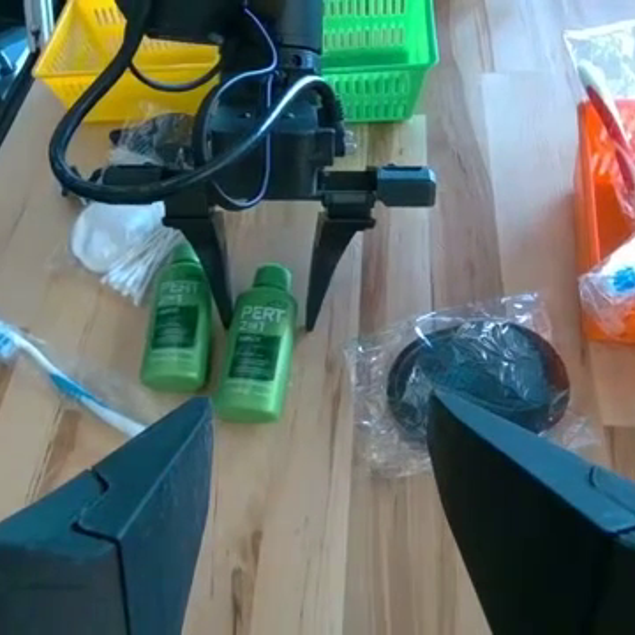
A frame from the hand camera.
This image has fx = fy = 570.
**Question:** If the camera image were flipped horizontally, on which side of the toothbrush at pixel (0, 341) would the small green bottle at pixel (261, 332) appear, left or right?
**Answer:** Left.

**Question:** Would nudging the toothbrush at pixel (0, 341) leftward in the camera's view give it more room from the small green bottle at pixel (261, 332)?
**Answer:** Yes.

